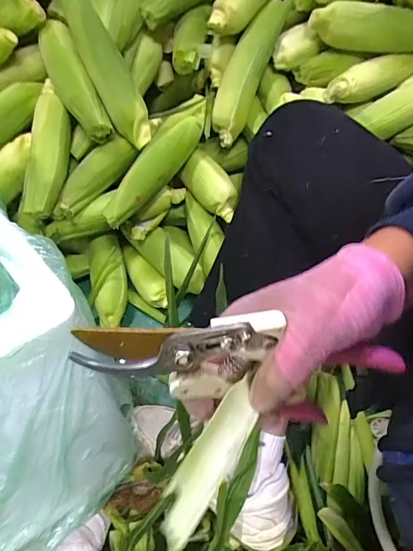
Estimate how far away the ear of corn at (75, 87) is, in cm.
61.0
